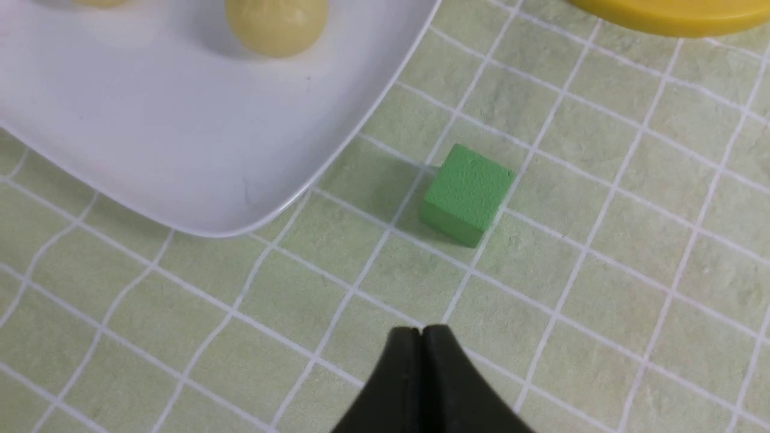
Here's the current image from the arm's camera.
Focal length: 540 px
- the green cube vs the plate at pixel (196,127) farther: plate
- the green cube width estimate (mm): 33
